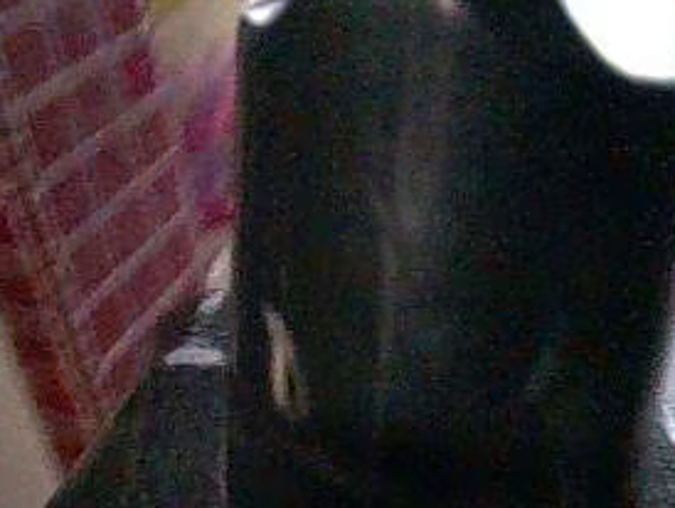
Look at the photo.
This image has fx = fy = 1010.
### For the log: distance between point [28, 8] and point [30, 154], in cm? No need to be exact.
Around 9 cm.

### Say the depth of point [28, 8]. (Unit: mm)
Around 586 mm.

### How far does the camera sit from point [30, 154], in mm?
Approximately 601 mm.

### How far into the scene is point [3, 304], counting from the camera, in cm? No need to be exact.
64 cm from the camera.

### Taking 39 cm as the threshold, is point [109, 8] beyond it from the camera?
yes

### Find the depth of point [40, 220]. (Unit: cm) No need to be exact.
It's 62 cm away.

